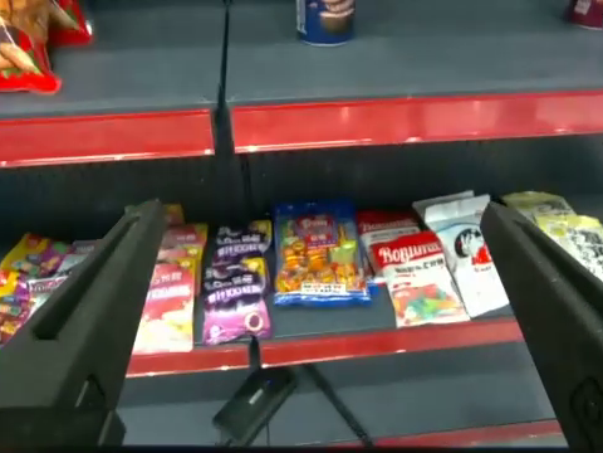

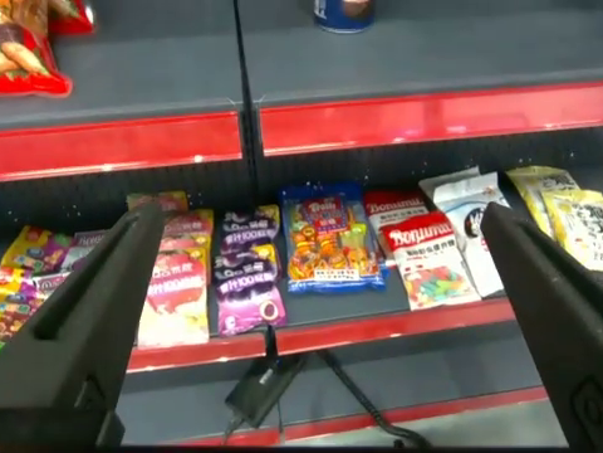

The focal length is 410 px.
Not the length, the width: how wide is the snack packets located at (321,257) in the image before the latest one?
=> 14.5 cm
